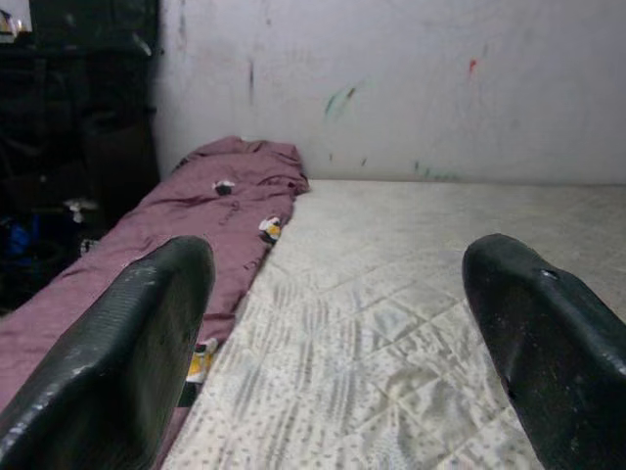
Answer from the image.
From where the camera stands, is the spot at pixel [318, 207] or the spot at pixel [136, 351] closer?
The spot at pixel [136, 351].
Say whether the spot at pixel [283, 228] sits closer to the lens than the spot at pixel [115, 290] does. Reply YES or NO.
NO
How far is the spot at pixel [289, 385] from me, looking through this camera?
It's about 0.574 m away.
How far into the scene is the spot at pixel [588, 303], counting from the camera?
0.066 m from the camera.
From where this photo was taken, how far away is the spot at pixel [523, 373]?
Approximately 0.075 m.
